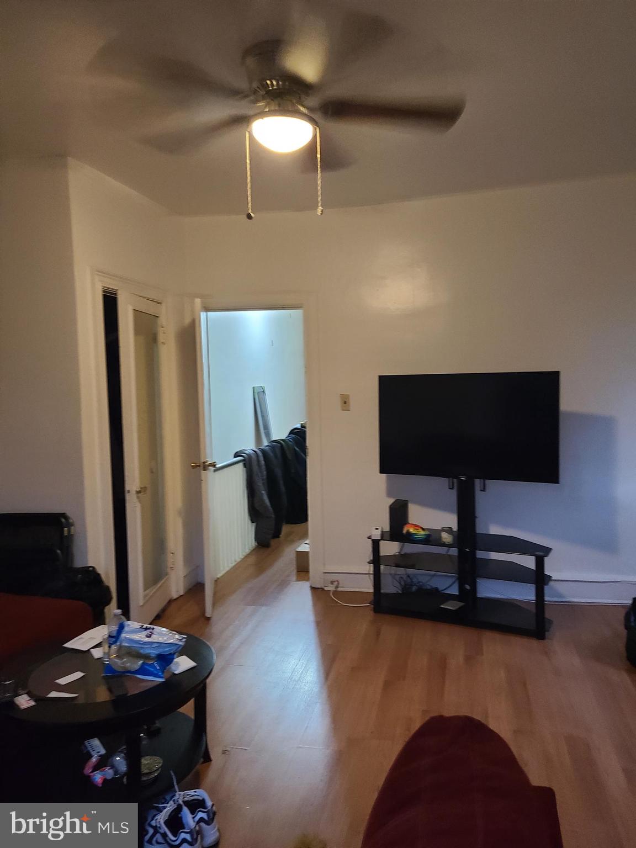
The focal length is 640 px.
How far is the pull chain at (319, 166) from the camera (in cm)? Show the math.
Edge pixels: (319, 128), (320, 215)
Real size ≈ 32.5 cm
Apparent size = √((320 − 319)² + (215 − 128)²) = 87 px
Distance from the camera = focal length × real size / apparent size = 640 × 32.5 / 87 = 239.1 cm
